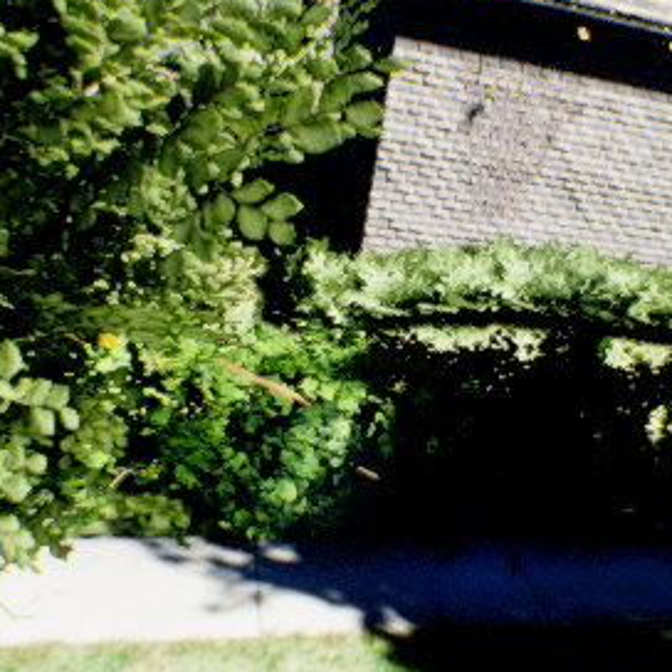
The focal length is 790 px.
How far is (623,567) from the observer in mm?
6820

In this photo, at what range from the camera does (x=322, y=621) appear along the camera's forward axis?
5.80 m

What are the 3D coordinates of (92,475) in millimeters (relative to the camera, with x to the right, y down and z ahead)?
(-855, 509, 3061)

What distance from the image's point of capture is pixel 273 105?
6.46ft

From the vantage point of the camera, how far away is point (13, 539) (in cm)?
213

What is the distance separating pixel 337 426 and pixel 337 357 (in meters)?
0.56

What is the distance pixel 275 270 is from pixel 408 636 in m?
5.67

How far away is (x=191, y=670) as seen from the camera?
5242 millimetres

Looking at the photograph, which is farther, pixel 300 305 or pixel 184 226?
pixel 300 305

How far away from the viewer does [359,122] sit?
183 cm

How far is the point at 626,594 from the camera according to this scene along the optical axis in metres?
6.45

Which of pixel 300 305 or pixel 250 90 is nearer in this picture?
pixel 250 90

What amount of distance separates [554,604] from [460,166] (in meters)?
5.42

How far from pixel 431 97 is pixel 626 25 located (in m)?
2.41

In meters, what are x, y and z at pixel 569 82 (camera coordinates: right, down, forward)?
(2.91, -3.11, 9.36)

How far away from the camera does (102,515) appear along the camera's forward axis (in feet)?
22.3

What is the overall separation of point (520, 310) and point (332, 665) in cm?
504

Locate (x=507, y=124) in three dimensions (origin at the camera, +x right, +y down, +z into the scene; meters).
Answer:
(2.15, -2.59, 9.46)

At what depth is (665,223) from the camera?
10.2 meters

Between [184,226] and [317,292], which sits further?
[317,292]

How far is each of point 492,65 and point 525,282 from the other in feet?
8.52
